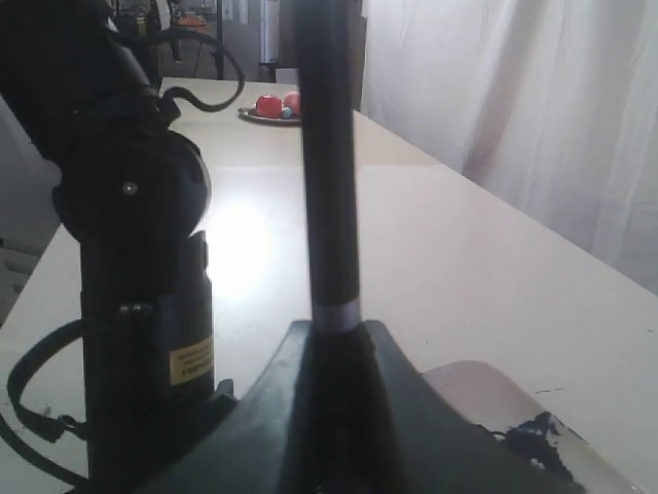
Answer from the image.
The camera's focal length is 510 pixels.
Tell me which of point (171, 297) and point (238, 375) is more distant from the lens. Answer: point (238, 375)
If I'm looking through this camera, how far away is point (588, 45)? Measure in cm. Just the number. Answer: 88.1
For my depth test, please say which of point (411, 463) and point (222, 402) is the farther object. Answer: point (222, 402)
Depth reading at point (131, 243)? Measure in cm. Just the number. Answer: 22.3
